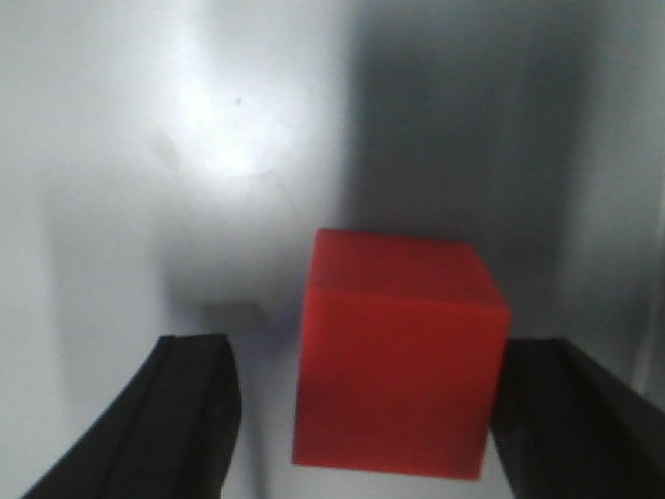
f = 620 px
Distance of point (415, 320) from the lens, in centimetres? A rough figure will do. Its depth is about 11 centimetres.
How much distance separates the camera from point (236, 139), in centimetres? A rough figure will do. Looks like 13 centimetres.
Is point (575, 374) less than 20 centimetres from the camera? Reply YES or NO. YES
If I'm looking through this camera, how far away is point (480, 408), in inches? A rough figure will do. Depth: 4 inches.
